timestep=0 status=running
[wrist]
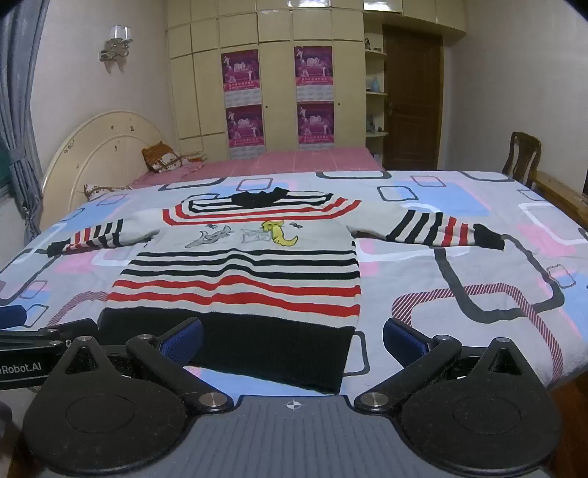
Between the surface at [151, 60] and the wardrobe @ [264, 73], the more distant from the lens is the wardrobe @ [264, 73].
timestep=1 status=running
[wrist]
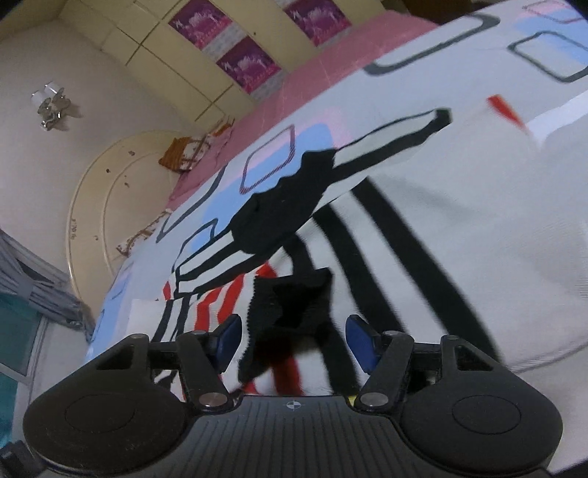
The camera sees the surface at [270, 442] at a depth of 0.05 metres.
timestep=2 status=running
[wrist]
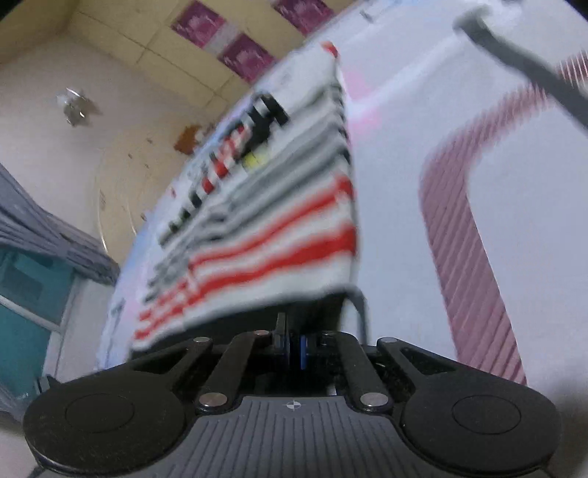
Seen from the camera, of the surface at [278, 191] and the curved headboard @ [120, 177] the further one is the curved headboard @ [120, 177].
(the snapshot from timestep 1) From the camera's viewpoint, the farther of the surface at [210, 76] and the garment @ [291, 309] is the surface at [210, 76].
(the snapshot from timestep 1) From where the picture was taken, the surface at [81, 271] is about 1.03 metres away.
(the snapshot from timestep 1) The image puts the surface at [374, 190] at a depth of 0.19 metres.
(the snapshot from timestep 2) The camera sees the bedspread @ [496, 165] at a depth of 0.11 metres.
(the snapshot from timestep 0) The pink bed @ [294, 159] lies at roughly 2.01 metres from the camera.
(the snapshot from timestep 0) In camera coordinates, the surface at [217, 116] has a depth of 2.58 metres.
